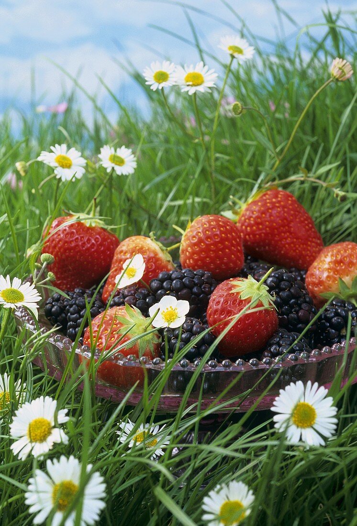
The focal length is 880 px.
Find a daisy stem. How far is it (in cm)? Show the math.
Pixel: (218, 115)
Edges: (211, 171), (231, 56)
Size in pixels = sqrt((231 - 211)^2 + (171 - 56)^2) = 117 px
Actual size ≈ 6.5 cm
Depth = focal length * actual size / size in pixels = 880 * 6.5 / 117 = 48.9 cm
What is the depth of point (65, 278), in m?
0.48
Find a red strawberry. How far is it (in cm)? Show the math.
Pixel: (248, 321)
Edges: (239, 278), (243, 353)
Size in pixels = sqrt((243 - 239)^2 + (353 - 278)^2) = 75 px
Actual size ≈ 3.5 cm
Depth = focal length * actual size / size in pixels = 880 * 3.5 / 75 = 41.1 cm
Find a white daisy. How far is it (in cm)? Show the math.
Pixel: (305, 413)
Edges: (280, 389), (329, 437)
Size in pixels = sqrt((329 - 280)^2 + (437 - 389)^2) = 69 px
Actual size ≈ 2.6 cm
Depth = focal length * actual size / size in pixels = 880 * 2.6 / 69 = 33.2 cm
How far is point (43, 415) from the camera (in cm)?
33.5
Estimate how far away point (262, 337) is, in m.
0.41
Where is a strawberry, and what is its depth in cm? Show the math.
Pixel: (279, 231)
Edges: (247, 203), (314, 259)
Size in pixels = sqrt((314 - 247)^2 + (259 - 203)^2) = 87 px
Actual size ≈ 4.8 cm
Depth = focal length * actual size / size in pixels = 880 * 4.8 / 87 = 48.6 cm
